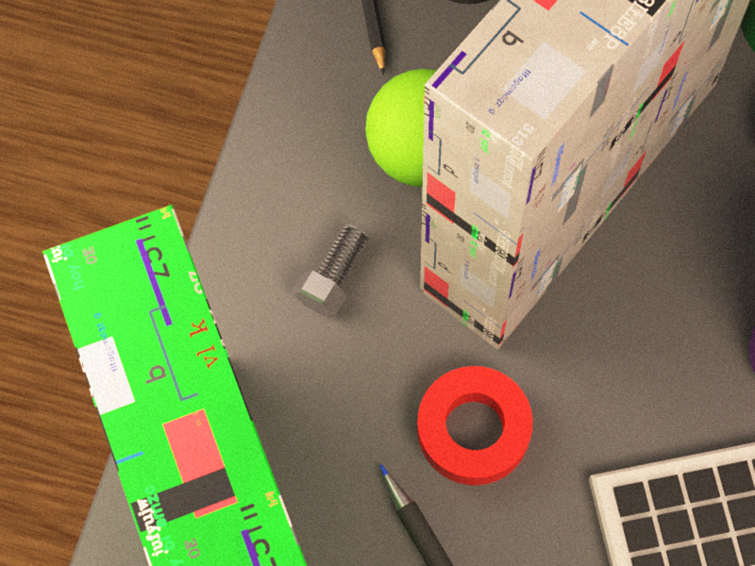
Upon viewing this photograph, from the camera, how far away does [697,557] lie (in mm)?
818

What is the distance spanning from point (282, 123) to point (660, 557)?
1.082 ft

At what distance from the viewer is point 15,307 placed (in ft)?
5.369

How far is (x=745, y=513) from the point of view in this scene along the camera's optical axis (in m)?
0.825

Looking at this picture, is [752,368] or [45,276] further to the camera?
[45,276]

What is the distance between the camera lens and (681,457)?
84.0 centimetres

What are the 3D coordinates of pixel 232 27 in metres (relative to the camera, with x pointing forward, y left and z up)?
(1.741, 0.161, 0.283)

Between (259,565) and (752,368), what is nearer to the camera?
(259,565)

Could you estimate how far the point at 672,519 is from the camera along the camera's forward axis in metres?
0.825

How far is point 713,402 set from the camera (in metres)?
0.863

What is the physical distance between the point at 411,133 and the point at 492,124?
0.223 m

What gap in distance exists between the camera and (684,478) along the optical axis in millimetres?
832

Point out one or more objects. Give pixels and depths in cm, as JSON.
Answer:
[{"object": "bolt", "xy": [330, 274], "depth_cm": 87.1}, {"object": "box", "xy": [551, 138], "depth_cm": 63.5}]

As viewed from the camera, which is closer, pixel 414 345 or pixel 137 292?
pixel 137 292

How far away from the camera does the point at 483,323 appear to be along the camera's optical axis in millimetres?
853

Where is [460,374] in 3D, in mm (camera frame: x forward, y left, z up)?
(851, -45, -50)

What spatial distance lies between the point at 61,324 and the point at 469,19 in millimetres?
809

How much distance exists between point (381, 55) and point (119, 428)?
37.2 centimetres
